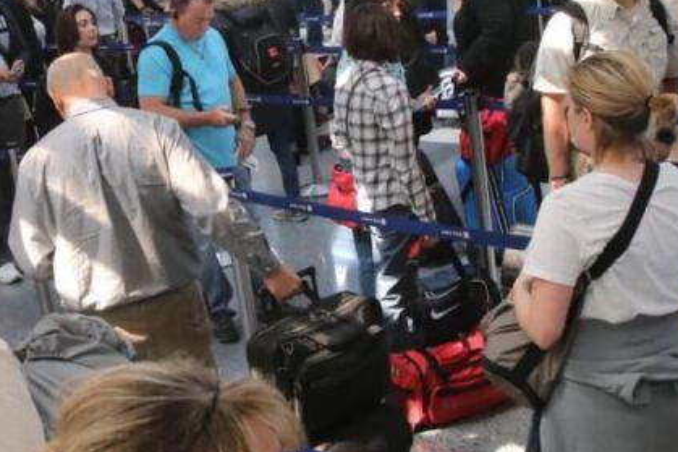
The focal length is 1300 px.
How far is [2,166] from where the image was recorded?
7.23 m

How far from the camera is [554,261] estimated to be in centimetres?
292

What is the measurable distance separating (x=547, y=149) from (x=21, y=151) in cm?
360

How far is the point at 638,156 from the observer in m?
3.06

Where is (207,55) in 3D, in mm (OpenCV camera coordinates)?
(-595, -772, 5851)

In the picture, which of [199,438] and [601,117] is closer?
[199,438]

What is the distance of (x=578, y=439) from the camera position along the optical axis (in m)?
3.06

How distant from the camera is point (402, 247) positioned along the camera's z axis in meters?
5.44

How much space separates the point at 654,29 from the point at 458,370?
4.89 feet

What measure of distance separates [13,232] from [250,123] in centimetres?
232

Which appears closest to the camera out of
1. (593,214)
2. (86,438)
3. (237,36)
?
(86,438)

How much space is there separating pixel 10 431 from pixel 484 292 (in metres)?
3.08

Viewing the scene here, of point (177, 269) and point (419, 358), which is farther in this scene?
point (419, 358)

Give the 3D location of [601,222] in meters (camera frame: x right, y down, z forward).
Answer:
(0.58, -0.01, 2.93)

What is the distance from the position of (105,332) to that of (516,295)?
3.19 feet

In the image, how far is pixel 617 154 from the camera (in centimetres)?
305

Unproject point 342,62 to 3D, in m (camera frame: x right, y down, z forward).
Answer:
(0.01, -0.73, 5.80)

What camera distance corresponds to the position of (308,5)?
47.3 feet

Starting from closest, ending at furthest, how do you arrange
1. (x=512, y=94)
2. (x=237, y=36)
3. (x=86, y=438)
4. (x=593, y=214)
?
1. (x=86, y=438)
2. (x=593, y=214)
3. (x=512, y=94)
4. (x=237, y=36)

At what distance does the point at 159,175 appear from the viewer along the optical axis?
406 centimetres

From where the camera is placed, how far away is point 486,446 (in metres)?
4.82

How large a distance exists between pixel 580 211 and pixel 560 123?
2066 millimetres

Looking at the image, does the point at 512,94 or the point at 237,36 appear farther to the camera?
the point at 237,36
